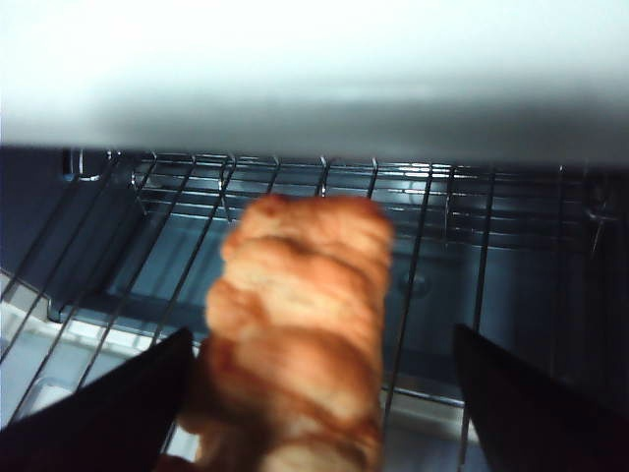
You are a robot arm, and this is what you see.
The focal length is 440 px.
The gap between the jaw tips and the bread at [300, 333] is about 1.2 centimetres.
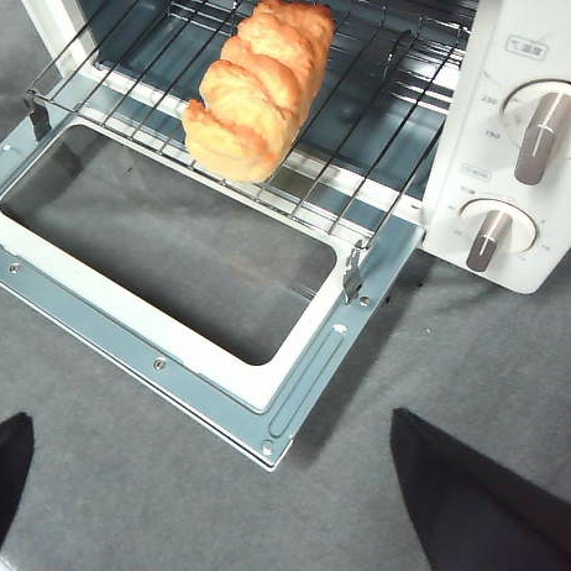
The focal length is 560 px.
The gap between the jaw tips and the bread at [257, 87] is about 21.3 centimetres.
